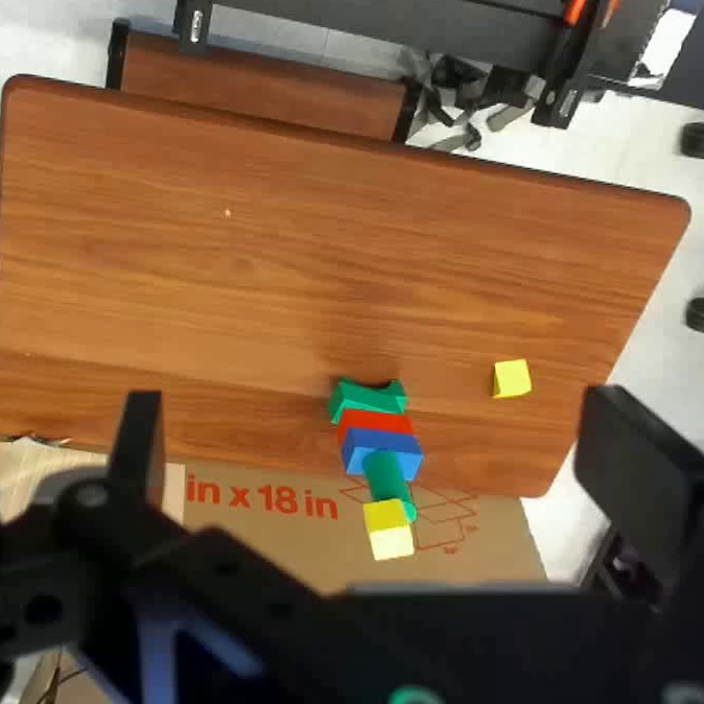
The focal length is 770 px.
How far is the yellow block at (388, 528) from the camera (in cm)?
54.8
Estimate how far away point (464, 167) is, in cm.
64.5
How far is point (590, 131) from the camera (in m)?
1.413
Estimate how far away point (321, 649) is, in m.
0.076
